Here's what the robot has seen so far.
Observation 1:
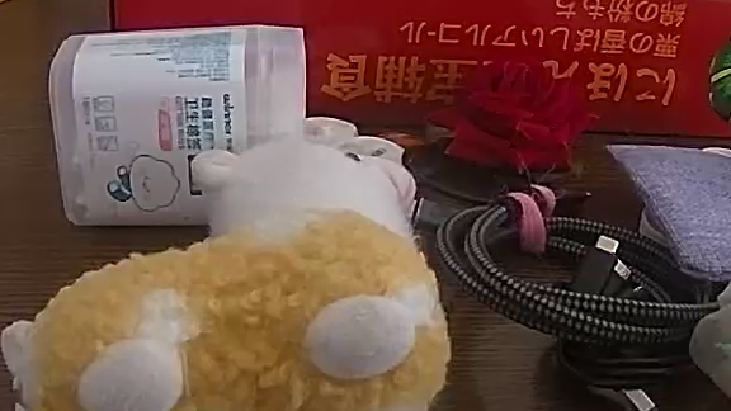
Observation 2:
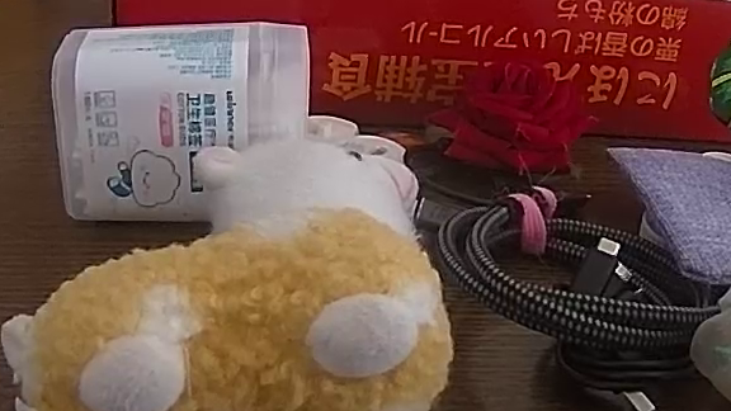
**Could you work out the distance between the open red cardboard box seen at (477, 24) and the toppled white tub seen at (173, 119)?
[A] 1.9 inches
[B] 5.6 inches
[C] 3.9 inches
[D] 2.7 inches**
[B]

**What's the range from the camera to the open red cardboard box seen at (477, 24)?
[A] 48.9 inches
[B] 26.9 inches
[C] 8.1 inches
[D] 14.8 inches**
[D]

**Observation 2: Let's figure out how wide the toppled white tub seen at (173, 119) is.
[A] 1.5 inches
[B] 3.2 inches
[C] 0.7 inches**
[B]

